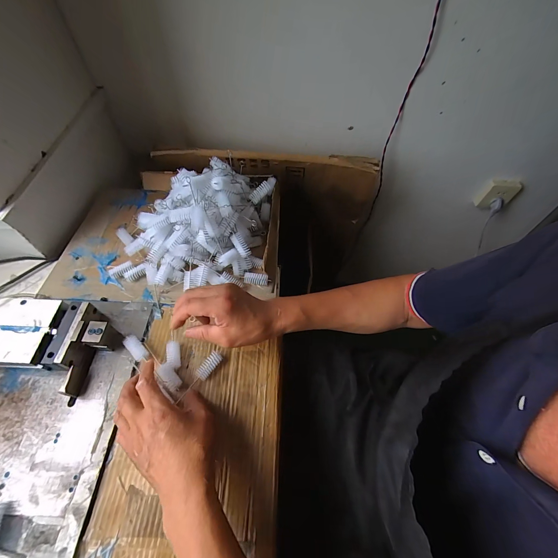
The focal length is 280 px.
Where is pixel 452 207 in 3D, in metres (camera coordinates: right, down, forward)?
(0.615, -0.252, 0.984)

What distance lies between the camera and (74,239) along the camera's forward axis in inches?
22.18

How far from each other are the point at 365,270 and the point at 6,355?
113.4cm

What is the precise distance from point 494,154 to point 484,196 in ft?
0.404

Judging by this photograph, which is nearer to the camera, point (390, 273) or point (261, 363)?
point (261, 363)

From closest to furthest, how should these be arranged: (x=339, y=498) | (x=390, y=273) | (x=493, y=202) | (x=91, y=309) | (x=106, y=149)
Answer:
1. (x=339, y=498)
2. (x=91, y=309)
3. (x=106, y=149)
4. (x=493, y=202)
5. (x=390, y=273)

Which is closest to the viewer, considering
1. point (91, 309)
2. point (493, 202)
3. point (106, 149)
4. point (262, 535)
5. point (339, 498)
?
point (262, 535)

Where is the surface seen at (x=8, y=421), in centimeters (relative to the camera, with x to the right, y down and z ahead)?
(-35.7, 18.8, 36.7)

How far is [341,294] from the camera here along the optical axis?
423mm

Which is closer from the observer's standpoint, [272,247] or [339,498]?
[339,498]

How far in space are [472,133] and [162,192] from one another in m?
0.847

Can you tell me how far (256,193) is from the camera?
482 millimetres

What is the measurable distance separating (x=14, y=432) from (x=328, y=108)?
79.8 centimetres

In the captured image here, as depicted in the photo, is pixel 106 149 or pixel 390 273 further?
pixel 390 273

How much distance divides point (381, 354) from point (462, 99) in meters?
0.663

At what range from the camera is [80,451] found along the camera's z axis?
350 millimetres

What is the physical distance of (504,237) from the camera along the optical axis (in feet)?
3.208

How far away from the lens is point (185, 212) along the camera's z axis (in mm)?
435

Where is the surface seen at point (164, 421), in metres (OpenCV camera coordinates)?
(-0.124, 0.154, 0.300)

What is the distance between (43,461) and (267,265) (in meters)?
0.396

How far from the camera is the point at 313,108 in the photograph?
0.631m

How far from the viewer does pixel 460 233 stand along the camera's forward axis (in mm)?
1078

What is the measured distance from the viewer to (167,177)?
24.61 inches
